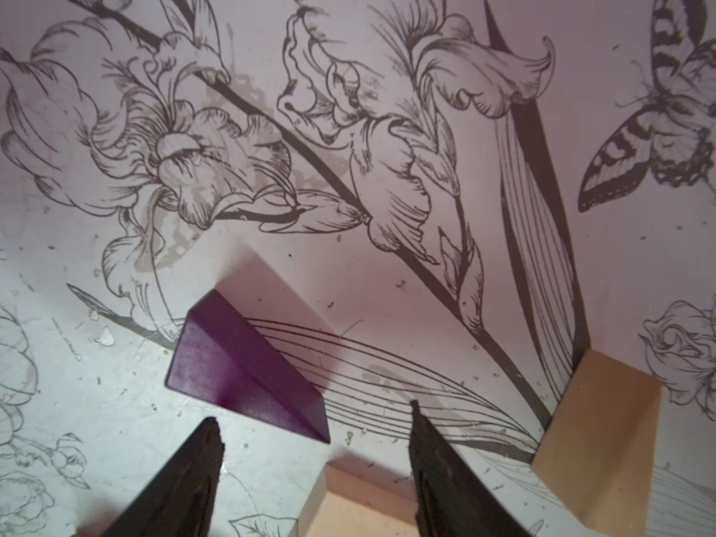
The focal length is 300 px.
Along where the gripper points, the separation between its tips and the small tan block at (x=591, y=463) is 14 mm.
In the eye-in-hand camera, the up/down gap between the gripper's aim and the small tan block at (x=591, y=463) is 35 mm down.
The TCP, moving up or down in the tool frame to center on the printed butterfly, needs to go 73 mm up.
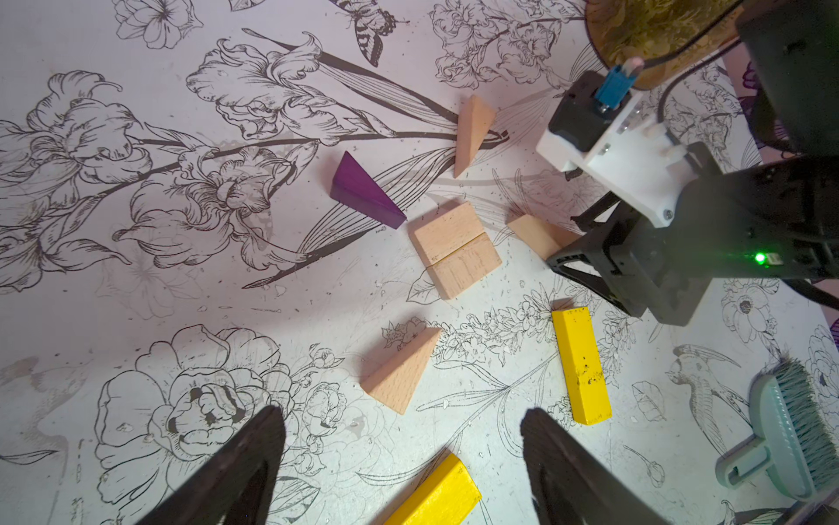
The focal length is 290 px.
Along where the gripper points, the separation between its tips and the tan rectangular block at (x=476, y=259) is 157 mm.
